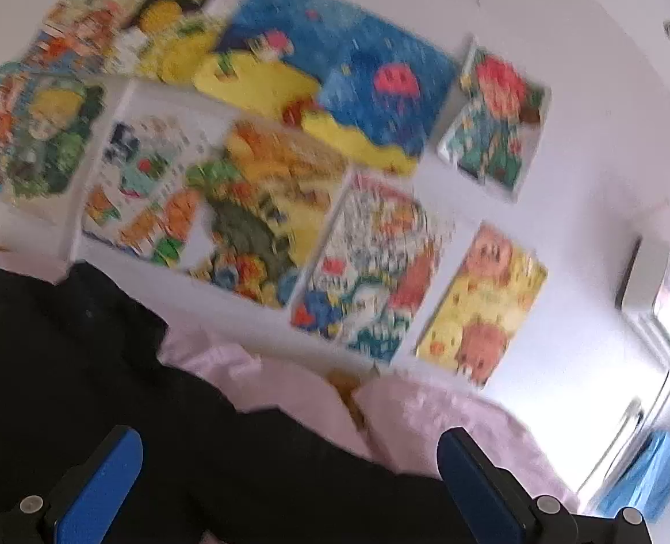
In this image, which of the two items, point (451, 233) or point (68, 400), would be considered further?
point (451, 233)

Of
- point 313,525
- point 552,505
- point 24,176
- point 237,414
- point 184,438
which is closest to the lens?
point 552,505

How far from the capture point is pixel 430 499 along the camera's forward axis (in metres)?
0.342

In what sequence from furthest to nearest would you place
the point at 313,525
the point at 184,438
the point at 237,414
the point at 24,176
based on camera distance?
the point at 24,176, the point at 237,414, the point at 184,438, the point at 313,525

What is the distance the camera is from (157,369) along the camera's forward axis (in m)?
0.502

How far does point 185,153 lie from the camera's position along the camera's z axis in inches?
26.33

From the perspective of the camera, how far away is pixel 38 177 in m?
0.610

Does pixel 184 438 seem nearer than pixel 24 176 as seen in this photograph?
Yes

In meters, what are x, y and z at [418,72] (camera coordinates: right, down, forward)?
(0.201, -0.458, 0.699)

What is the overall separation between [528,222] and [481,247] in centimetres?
16.2

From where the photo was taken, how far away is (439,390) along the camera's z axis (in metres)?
0.695

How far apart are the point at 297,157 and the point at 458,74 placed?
439mm

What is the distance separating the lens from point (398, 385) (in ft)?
2.192

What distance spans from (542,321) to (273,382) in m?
0.752

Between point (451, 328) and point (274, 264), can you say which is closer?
point (274, 264)

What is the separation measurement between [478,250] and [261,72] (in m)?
0.623

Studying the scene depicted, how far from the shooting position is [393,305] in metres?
0.801

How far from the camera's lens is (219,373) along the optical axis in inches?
23.26

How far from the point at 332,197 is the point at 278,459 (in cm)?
52.0

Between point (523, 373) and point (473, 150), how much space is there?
2.060 ft

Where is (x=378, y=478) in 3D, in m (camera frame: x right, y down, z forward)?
(0.063, 0.260, 0.395)

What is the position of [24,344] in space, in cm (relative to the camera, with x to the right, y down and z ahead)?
(-45.0, 8.9, 35.9)

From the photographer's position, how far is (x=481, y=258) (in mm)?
807
